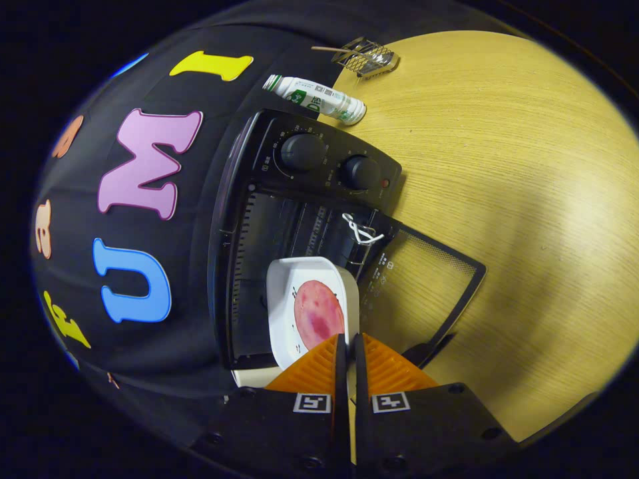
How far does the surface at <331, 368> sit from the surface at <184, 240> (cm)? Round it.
66 cm

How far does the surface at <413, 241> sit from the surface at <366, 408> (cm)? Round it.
22 cm

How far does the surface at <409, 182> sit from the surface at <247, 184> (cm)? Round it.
19 cm

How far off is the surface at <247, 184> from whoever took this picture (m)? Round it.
0.16 m

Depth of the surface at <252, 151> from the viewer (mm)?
148 mm

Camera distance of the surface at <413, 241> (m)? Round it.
0.24 m

